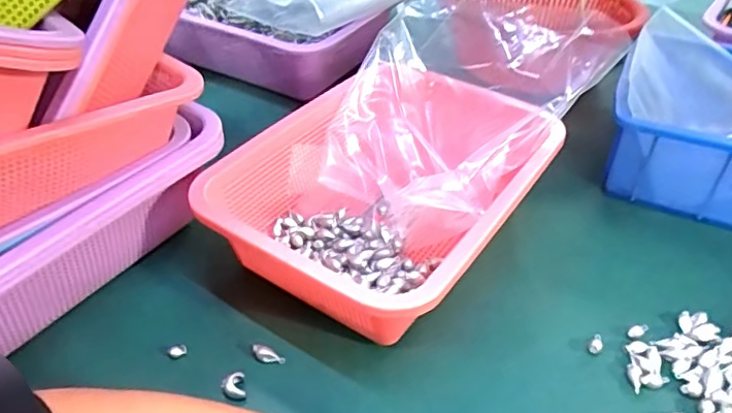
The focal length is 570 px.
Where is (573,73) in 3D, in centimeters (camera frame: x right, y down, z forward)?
(16.0, -10.2, 44.3)

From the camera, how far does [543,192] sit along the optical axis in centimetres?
53.1

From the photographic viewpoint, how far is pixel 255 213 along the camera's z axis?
0.448 metres

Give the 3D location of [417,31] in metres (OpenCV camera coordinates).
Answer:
(0.048, -0.164, 0.540)

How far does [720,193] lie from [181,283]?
1.438ft

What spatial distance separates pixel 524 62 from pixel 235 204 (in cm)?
27.9

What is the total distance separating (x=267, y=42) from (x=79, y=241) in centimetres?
29.8

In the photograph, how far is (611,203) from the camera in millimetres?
518

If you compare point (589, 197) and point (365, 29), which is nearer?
point (589, 197)

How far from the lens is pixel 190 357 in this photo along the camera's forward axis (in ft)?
1.246

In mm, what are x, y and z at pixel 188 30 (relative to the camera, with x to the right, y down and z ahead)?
(-191, -189, 618)

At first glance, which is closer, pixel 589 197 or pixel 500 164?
pixel 500 164

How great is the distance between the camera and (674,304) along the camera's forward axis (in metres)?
0.420

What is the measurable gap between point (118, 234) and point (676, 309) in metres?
0.397

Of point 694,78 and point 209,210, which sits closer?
point 209,210

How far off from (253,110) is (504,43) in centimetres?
27.6

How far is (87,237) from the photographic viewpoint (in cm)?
35.2

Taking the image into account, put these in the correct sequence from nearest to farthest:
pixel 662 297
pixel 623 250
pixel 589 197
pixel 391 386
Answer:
pixel 391 386 < pixel 662 297 < pixel 623 250 < pixel 589 197

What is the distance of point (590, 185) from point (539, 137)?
0.426ft

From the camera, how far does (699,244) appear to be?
0.478 metres

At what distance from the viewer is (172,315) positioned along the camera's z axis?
39.9 centimetres

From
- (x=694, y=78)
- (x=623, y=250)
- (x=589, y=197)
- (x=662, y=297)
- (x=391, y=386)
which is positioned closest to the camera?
(x=391, y=386)

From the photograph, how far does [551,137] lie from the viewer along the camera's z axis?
1.440ft
